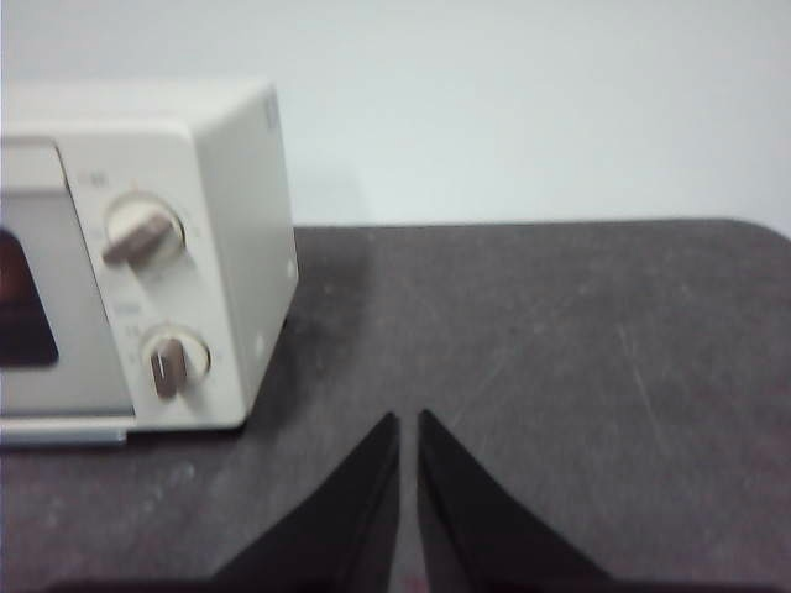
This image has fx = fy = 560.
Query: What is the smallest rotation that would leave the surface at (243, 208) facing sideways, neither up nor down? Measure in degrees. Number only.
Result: 1
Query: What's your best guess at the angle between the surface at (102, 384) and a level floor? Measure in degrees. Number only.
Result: 90
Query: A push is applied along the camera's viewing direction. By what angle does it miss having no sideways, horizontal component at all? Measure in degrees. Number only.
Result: 63
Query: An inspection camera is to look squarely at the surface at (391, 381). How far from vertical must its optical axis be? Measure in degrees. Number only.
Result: 0
